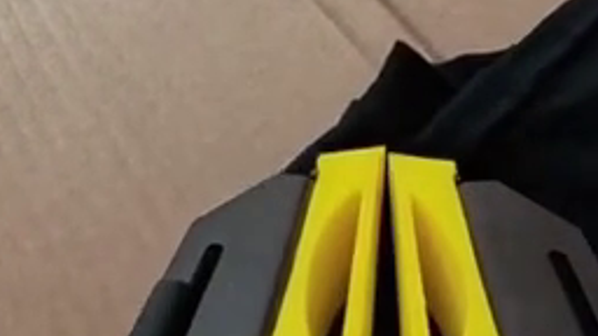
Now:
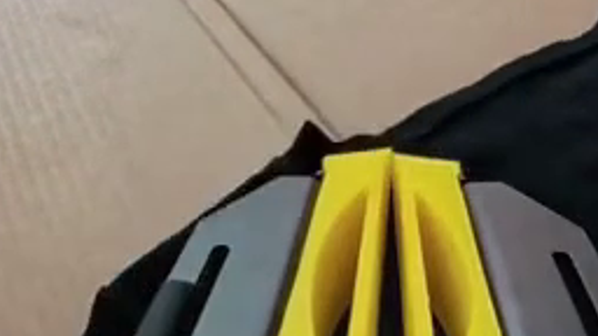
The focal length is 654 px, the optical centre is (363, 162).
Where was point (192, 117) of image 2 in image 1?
[213, 28]
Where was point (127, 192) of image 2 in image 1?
[135, 157]
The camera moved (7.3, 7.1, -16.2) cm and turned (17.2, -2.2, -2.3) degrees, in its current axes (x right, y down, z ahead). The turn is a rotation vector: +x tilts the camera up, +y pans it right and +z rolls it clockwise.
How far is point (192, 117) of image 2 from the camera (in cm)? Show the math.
Match in image 1: (213, 28)
Lens distortion: small
Corrected for the turn = (213, 28) rotated by (-17.2, 2.2, 2.3) degrees = (243, 221)
Shift in y = 221 - 117 = 104 px
Pixels from centre = 221 - 162 = 59 px
Depth = (focal length × move down - pixels from centre × move ahead) / shift = (654 × 7.1 - 59 × (-16.2)) / 104 = (4643.4 - (-955.8)) / 104 = 5599.2 / 104 = 53.8 cm
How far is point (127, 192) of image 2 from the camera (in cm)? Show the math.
Match in image 1: (135, 157)
Lens distortion: too large to triangulate
Estimated depth ≈ 49.4 cm
